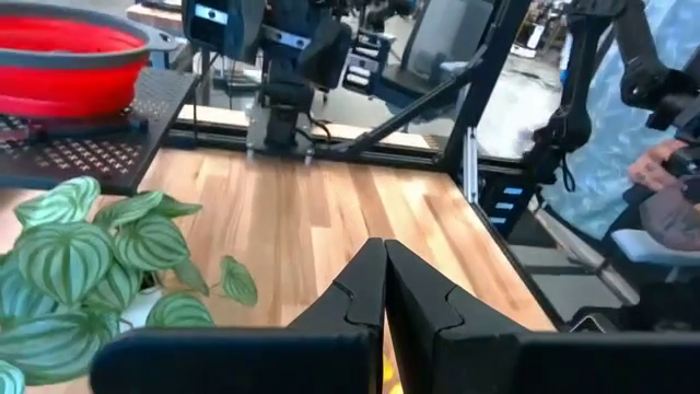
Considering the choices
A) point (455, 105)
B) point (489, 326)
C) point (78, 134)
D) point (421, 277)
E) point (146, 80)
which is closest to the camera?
point (489, 326)

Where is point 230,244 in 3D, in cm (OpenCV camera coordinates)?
(-16.1, 5.9, 46.7)

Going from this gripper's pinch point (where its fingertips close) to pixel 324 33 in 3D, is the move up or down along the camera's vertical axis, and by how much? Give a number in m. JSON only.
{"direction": "up", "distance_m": 0.162}

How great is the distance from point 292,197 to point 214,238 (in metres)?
0.152

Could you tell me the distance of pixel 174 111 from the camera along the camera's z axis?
443mm

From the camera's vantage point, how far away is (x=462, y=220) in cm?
63.7

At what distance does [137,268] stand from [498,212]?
0.775 m

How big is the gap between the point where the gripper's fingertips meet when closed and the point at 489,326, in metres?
0.052

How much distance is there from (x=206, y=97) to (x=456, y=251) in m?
2.417

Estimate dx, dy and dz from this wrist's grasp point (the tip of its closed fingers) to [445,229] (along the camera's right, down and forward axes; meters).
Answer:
(0.149, 0.030, 0.493)

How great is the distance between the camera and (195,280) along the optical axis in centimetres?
32.3

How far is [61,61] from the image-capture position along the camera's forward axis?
0.310 m

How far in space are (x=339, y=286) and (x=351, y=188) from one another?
56.8cm

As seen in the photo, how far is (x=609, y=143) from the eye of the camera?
82.97 inches

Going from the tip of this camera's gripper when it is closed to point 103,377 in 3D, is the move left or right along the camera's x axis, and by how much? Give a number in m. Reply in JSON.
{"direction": "left", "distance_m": 0.036}

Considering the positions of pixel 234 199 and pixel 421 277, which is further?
pixel 234 199

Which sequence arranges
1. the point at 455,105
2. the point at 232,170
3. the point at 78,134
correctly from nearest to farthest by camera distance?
1. the point at 78,134
2. the point at 232,170
3. the point at 455,105

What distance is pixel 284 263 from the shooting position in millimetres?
461

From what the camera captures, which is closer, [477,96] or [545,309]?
[545,309]

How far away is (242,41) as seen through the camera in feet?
1.009

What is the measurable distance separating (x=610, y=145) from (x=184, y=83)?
2.399 metres

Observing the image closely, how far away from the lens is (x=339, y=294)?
7.1cm

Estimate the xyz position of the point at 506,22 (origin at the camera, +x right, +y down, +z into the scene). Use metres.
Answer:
(0.265, -0.305, 0.602)

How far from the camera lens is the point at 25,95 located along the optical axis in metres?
0.330

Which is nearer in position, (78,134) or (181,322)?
(181,322)

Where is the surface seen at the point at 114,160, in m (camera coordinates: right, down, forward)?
(-0.227, -0.038, 0.336)

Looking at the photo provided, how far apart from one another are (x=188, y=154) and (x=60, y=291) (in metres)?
0.409
